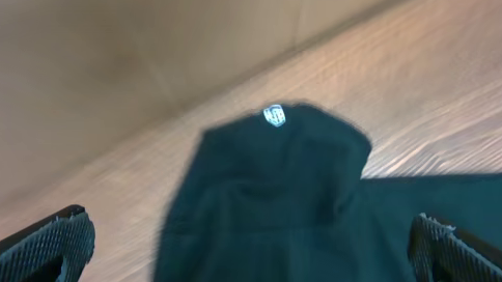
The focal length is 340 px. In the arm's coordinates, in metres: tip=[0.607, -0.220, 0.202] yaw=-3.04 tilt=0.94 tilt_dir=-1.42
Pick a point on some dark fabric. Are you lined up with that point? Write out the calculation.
Dark fabric: at (281, 225)
Spot straight below the gripper: (267, 262)
Offset right in the picture ≈ 0.012 m
Offset up in the picture ≈ 0.029 m
Picture right, in the arm's axes = (cos(yaw), sin(yaw)) = (cos(-3.04), sin(-3.04)) = (-0.995, -0.101)
Picture up, in the arm's axes = (-sin(yaw), cos(yaw)) = (0.101, -0.995)
Move = offset right × picture right + offset up × picture up = 0.012 × (-0.995, -0.101) + 0.029 × (0.101, -0.995) = (-0.009, -0.030) m
Goal = tip + move = (0.607, -0.220) + (-0.009, -0.030) = (0.598, -0.250) m
Length of the move = √((-0.009)² + (-0.030)²) = 0.031 m
Lined up (within 0.02 m)? 0.031 ≥ 0.02, so no
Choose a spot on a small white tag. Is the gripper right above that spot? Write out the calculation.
Small white tag: at (274, 113)
Spot straight below the gripper: (267, 262)
Offset right in the picture ≈ 0.009 m
Offset up in the picture ≈ 0.136 m
Picture right, in the arm's axes = (cos(yaw), sin(yaw)) = (cos(-3.04), sin(-3.04)) = (-0.995, -0.101)
Picture up, in the arm's axes = (-sin(yaw), cos(yaw)) = (0.101, -0.995)
Move = offset right × picture right + offset up × picture up = 0.009 × (-0.995, -0.101) + 0.136 × (0.101, -0.995) = (0.005, -0.136) m
Goal = tip + move = (0.607, -0.220) + (0.005, -0.136) = (0.612, -0.356) m
Length of the move = √(0.005² + (-0.136)²) = 0.136 m
Lined up (within 0.02 m)? 0.136 ≥ 0.02, so no
